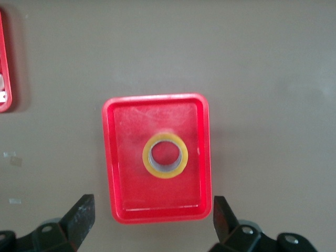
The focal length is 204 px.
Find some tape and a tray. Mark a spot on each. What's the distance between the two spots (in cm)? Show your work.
Tape: at (165, 156), depth: about 54.9 cm
Tray: at (118, 158), depth: about 54.7 cm
Offset across the image: about 12.6 cm
Depth offset = 54.9 - 54.7 = 0.2 cm
Straight-line distance = sqrt(offset across the image^2 + depth offset^2) = sqrt(12.6^2 + 0.2^2) = 12.6 cm
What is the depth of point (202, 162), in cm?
54.2
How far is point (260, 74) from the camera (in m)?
0.527
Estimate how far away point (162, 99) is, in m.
0.512
